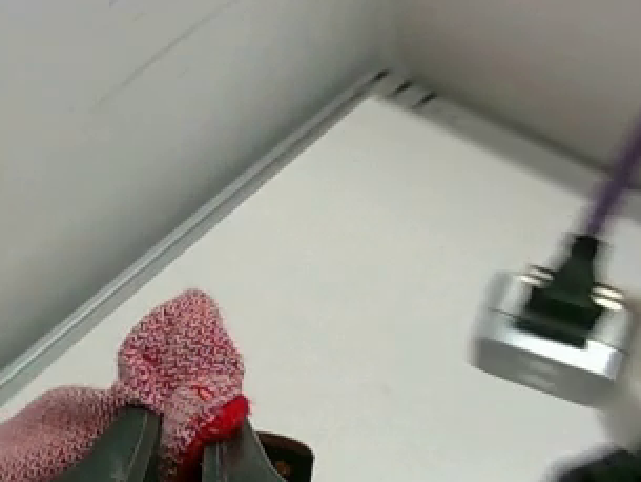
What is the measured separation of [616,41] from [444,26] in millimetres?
172

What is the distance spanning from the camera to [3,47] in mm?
526

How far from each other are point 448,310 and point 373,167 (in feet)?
0.576

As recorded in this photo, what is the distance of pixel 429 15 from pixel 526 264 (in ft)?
0.968

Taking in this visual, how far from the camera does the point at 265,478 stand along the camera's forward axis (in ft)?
0.331

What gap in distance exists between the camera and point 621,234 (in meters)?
0.719

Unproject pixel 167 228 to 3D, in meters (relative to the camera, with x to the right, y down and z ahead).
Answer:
(-0.143, -0.011, 0.758)

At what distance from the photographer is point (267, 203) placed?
0.751 metres

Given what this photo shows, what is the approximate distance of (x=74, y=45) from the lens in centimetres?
57.6

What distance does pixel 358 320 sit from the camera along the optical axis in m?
0.660

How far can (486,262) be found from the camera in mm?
699

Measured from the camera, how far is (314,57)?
0.834 m

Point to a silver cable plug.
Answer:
[557, 327]

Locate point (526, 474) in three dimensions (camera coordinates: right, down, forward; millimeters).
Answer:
(140, 160, 568)

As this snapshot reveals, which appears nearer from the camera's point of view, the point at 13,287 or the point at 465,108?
the point at 13,287

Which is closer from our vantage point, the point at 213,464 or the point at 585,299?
the point at 213,464

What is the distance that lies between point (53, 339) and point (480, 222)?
14.76 inches

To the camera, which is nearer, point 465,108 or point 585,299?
point 585,299

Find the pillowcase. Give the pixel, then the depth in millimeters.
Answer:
[179, 363], 138 millimeters
